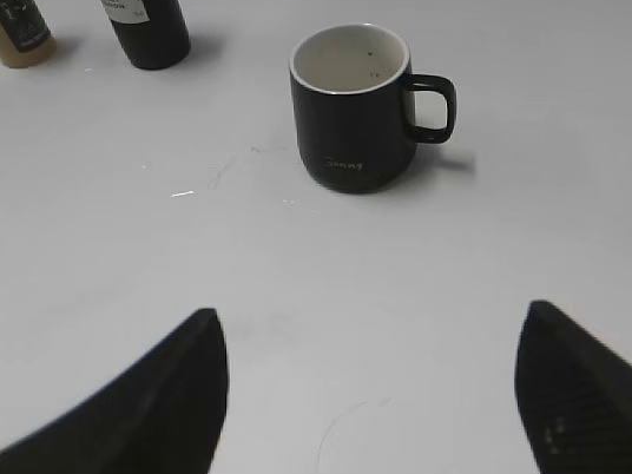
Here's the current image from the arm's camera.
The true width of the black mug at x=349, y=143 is 109 mm.
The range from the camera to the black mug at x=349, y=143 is 384 mm.
